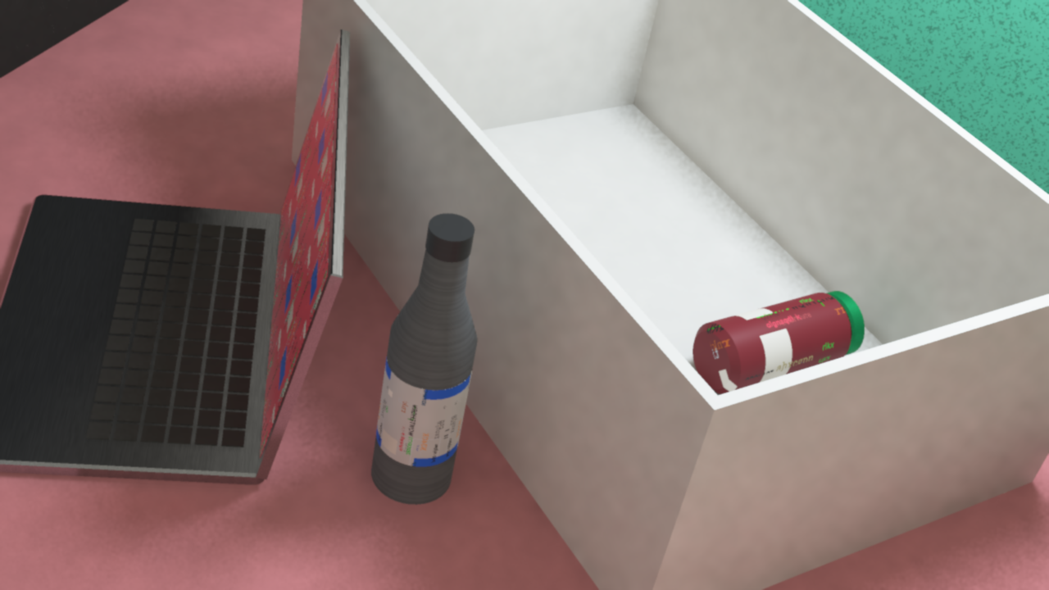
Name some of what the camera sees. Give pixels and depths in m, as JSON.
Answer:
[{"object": "jar", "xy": [777, 340], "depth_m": 1.146}, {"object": "bottle", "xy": [428, 372], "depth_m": 0.939}]

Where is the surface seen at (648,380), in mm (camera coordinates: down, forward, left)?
(54, 876, -78)

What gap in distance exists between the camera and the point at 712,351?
45.11 inches

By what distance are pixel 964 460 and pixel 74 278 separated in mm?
714

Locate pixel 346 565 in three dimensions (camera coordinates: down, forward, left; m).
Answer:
(0.187, 0.968, 0.123)

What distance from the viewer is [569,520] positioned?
100.4 cm

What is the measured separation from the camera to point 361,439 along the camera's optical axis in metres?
1.063

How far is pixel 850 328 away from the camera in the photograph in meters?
1.183

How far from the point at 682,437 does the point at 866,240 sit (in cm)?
46.0

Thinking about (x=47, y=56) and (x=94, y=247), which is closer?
(x=94, y=247)

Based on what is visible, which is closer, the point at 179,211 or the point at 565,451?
the point at 565,451

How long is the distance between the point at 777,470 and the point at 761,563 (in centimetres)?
10.6

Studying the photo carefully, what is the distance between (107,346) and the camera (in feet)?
3.534

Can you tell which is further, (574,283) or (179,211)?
(179,211)

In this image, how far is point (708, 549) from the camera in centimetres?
93.0

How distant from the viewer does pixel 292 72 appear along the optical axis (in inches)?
57.18

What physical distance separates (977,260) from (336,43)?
0.550 metres

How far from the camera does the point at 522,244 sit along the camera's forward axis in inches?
38.55
